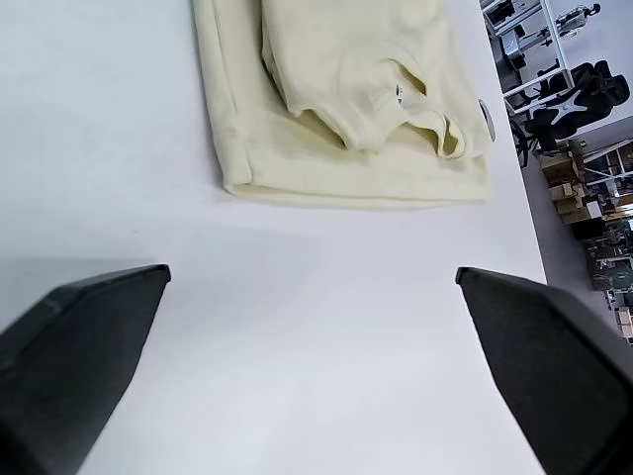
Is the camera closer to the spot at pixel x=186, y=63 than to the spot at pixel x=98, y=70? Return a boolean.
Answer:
False
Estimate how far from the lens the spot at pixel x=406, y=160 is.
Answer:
0.238 m.
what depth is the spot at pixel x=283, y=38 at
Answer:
0.153 m.
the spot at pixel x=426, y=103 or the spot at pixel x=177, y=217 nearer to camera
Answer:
The spot at pixel x=177, y=217.
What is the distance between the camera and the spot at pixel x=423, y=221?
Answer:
0.240 m.
